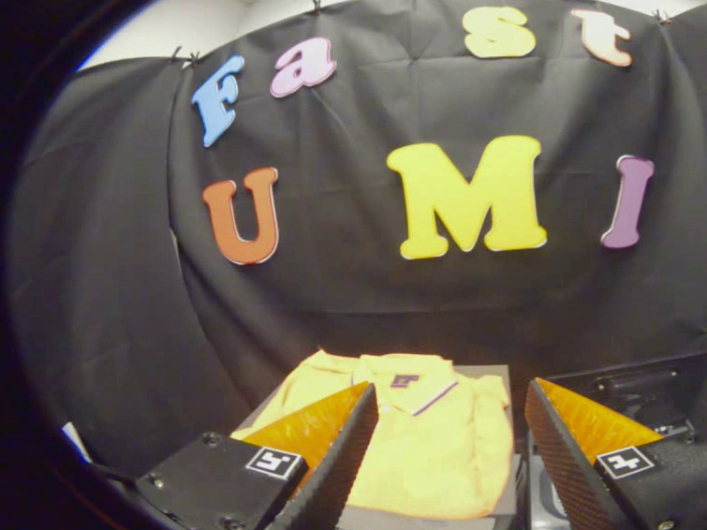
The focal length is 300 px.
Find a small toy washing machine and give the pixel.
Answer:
[562, 508]

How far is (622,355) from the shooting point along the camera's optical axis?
60.9 cm

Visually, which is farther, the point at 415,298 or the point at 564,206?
the point at 415,298

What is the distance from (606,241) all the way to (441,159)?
1.592 feet

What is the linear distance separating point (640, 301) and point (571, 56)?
82.9cm

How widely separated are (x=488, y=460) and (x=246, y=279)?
34.17 inches

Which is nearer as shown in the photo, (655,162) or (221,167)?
(655,162)

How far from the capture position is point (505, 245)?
0.644 meters

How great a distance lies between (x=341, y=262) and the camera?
79.5cm

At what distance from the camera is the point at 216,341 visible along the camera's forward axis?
3.282 ft

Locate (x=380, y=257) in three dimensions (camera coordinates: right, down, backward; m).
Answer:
(0.068, -0.023, -0.756)

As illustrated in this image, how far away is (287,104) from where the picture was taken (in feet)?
2.335

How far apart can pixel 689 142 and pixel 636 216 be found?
1.107ft

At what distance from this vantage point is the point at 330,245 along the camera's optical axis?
791 millimetres

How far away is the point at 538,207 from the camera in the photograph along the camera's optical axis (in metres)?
0.595

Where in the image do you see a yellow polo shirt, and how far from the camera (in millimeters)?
(431, 438), 270 millimeters

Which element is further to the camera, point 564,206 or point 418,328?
point 418,328

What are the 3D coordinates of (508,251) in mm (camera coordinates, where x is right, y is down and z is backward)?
(364, -39, -651)

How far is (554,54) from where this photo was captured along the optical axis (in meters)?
0.443
